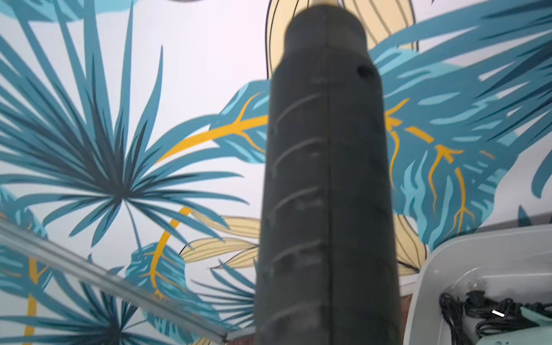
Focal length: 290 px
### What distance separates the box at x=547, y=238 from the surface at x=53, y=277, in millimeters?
962 mm.

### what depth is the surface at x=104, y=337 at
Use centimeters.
74.7 cm.

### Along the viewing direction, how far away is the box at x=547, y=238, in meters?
0.345 m.

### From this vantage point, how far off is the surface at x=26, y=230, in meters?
0.731 m.

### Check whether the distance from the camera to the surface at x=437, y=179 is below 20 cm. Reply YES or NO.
NO.

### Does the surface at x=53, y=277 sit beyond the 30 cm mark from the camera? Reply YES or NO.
YES.

